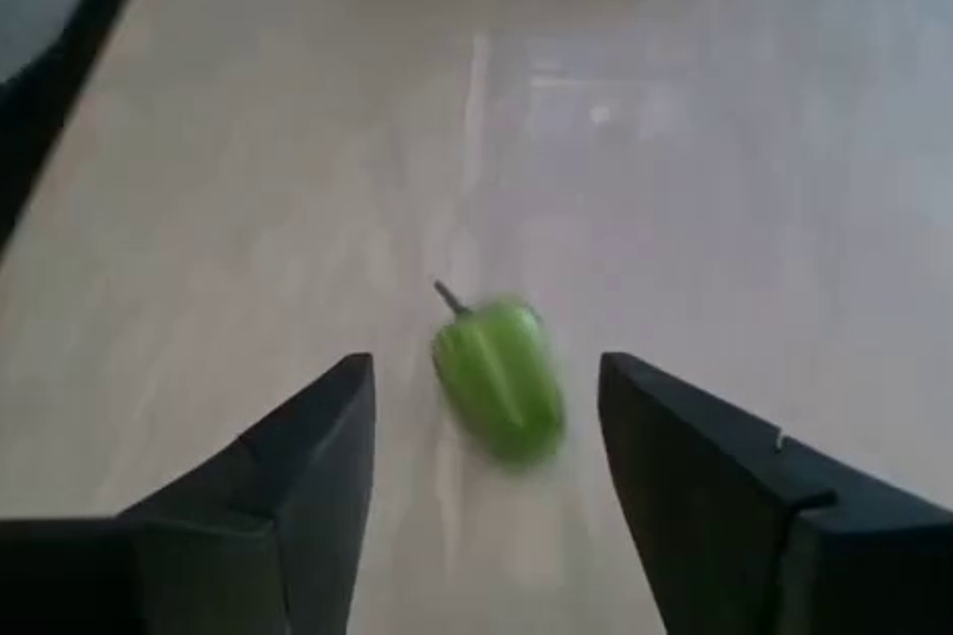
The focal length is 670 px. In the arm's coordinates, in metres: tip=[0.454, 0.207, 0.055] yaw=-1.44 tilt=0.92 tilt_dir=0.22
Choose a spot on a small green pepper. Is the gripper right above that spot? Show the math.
Small green pepper: pixel (501, 375)
Going straight down, the gripper lands at: (508, 461)
Gap right in the picture ≈ 0.000 m
Gap up in the picture ≈ 0.014 m
Picture right, in the arm's axes = (cos(yaw), sin(yaw)) = (cos(-1.44), sin(-1.44)) = (0.130, -0.991)
Picture up, in the arm's axes = (-sin(yaw), cos(yaw)) = (0.991, 0.130)
Move = gap right × picture right + gap up × picture up = 0.000 × (0.130, -0.991) + 0.014 × (0.991, 0.130) = (0.014, 0.002) m
Target = tip + move = (0.454, 0.207) + (0.014, 0.002) = (0.468, 0.209) m
Distance to move = √(0.014² + 0.002²) = 0.014 m
Lined up (within 0.02 m)? 0.014 < 0.02, so yes
